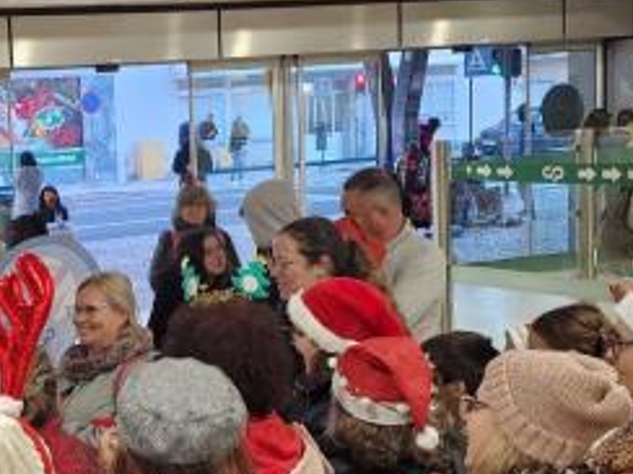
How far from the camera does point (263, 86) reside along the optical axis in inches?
477

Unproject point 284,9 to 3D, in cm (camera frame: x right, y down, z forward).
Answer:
(-27, -180, 1162)

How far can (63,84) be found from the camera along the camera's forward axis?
38.4ft

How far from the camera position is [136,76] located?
12002 millimetres

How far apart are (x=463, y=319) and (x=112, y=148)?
5098 millimetres

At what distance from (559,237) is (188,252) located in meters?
2.64

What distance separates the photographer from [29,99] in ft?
37.8

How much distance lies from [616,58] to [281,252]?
9.83 meters

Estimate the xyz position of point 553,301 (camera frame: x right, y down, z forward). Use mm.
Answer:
(1155, 329, 7413)

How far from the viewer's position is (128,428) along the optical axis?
207cm

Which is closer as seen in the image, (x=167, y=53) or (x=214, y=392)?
(x=214, y=392)

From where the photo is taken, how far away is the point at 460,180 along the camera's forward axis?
815cm

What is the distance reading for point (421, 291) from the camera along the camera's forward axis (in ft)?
16.5

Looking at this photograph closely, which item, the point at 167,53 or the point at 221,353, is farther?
the point at 167,53

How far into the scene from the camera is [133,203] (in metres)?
13.4

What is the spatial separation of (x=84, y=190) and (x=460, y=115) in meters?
3.49

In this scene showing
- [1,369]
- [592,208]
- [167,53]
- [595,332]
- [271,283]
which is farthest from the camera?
[167,53]

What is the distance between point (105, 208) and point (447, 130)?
3168 millimetres

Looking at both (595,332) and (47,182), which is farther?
(47,182)

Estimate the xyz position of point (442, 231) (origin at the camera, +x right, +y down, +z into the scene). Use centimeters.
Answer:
(66, -2, 797)

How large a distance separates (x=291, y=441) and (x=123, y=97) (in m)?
9.70

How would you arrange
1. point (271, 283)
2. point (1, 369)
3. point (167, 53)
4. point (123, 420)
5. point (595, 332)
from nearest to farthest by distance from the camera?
point (123, 420)
point (1, 369)
point (595, 332)
point (271, 283)
point (167, 53)

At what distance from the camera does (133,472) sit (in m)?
2.10
